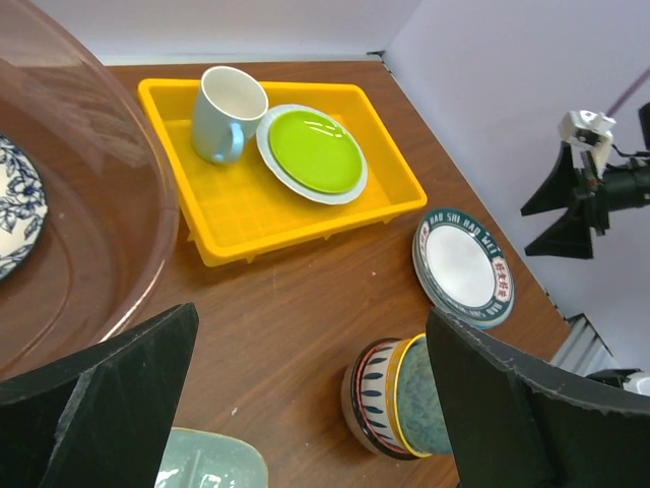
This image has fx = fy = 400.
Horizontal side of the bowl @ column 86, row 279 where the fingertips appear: right
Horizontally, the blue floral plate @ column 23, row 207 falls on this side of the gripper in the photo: left
